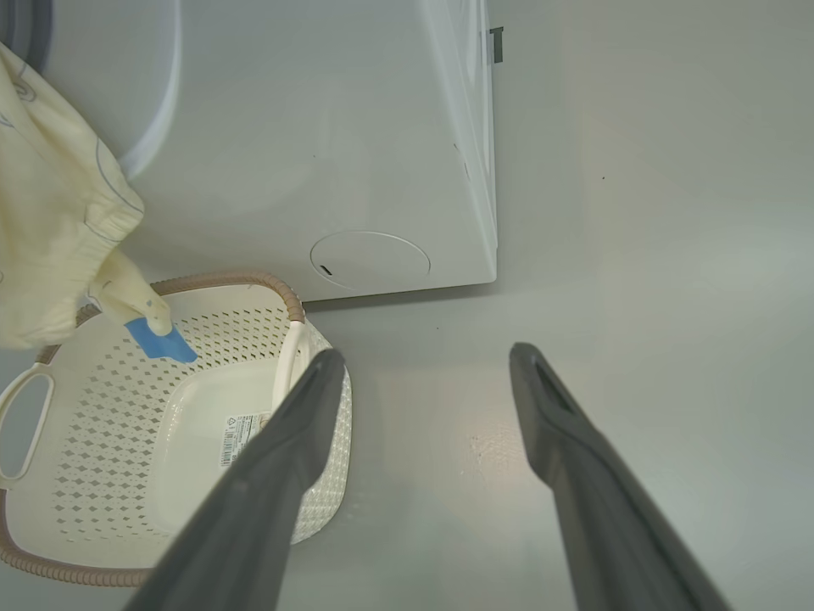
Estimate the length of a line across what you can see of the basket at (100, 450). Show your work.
Real span: about 28.2 cm
Edges: (10, 564), (242, 273)
Apparent span = sqrt((242 - 10)^2 + (564 - 273)^2) = 372 px
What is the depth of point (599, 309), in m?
0.38
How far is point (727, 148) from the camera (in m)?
0.42
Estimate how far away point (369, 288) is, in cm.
42.0
